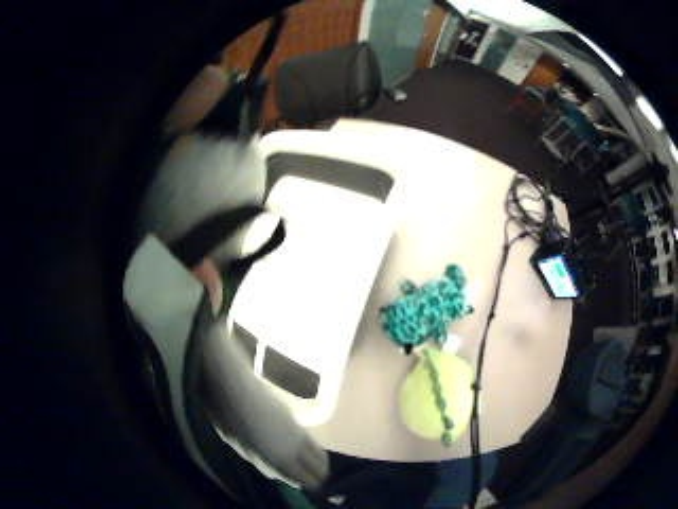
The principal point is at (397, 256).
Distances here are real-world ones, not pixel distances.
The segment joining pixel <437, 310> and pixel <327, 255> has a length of 163mm.
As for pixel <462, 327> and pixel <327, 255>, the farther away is pixel <462, 327>.
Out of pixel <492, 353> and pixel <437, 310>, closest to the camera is pixel <437, 310>.
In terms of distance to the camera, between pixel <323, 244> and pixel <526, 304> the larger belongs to pixel <526, 304>.
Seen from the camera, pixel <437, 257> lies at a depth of 304mm.
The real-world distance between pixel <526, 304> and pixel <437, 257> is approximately 224mm.
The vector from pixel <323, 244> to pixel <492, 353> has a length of 357mm.
